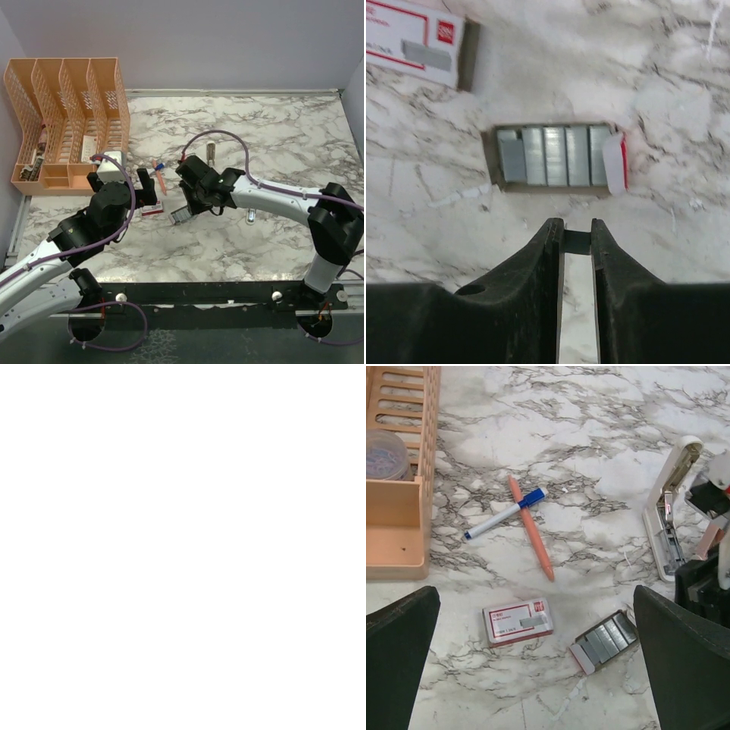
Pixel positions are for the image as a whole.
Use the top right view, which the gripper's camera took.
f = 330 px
Measured left/right from the fingertips, the staples near (555, 156) sits 15 millimetres left.
The gripper's remaining advance to be level with the staples near (555, 156) is 56 millimetres.
